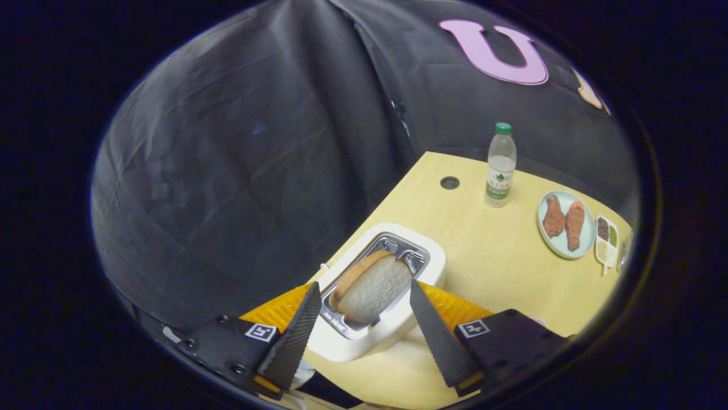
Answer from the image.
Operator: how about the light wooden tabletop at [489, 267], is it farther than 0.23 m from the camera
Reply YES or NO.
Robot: YES
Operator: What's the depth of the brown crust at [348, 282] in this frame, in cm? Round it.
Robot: 15 cm
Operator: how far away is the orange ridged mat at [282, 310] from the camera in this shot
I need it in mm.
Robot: 88 mm
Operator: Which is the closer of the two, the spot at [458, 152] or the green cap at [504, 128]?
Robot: The green cap at [504, 128]
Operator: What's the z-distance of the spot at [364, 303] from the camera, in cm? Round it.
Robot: 16 cm
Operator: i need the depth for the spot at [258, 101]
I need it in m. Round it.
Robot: 0.35 m
